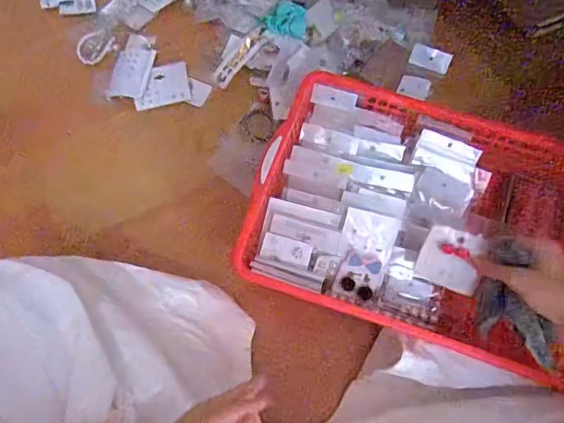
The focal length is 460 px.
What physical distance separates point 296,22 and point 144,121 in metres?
0.271

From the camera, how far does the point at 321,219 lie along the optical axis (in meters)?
0.562

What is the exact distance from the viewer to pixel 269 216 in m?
0.559

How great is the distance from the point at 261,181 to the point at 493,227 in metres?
0.310

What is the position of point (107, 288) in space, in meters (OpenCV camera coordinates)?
(-0.177, 0.078, 0.468)

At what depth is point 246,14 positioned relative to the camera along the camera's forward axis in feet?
2.326

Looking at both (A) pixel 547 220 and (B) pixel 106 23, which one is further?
(B) pixel 106 23

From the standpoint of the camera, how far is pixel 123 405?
1.337ft

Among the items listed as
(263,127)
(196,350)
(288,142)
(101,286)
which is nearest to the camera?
(101,286)

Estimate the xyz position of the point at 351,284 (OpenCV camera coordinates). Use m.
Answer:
(0.083, 0.088, 0.559)

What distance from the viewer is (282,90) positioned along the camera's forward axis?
2.235ft

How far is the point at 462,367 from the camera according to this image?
1.540ft

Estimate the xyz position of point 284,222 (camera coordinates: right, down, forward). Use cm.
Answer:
(0.4, 1.4, 56.0)

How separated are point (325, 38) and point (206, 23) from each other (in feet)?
0.618

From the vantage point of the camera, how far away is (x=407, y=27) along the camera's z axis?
71.8cm

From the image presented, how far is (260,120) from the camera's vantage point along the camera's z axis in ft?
2.233

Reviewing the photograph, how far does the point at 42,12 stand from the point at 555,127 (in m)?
0.760

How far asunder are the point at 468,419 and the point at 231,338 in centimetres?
26.1

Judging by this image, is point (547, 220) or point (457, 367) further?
point (547, 220)

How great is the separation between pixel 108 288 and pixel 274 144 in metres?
0.252

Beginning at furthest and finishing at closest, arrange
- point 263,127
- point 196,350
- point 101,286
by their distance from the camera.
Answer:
point 263,127
point 196,350
point 101,286

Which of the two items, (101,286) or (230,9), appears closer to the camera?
(101,286)

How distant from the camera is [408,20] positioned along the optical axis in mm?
725
